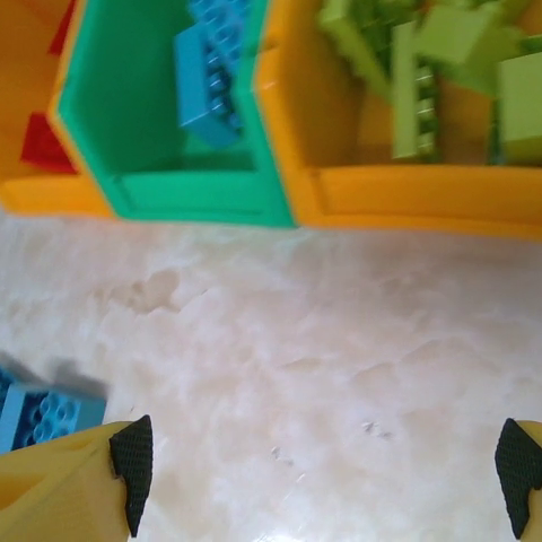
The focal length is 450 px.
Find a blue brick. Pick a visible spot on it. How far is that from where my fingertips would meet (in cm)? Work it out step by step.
Where the fingertips would meet: at (323, 443), depth ≈ 9.3 cm
Blue brick: at (206, 112), depth ≈ 23.9 cm
Ahead = object depth - fingertip depth = 23.9 - 9.3 = 14.6 cm
Right of the fingertips ≈ -6.3 cm
Down from the fingertips ≈ -12.4 cm
Straight-line distance = √(ahead² + right² + down²) = √(14.6² + (-6.3)² + (-12.4)²) = 20.2 cm
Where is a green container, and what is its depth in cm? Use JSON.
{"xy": [156, 174], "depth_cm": 23.0}
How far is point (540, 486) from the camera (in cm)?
7.8
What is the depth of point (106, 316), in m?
0.29
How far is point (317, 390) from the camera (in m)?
0.22
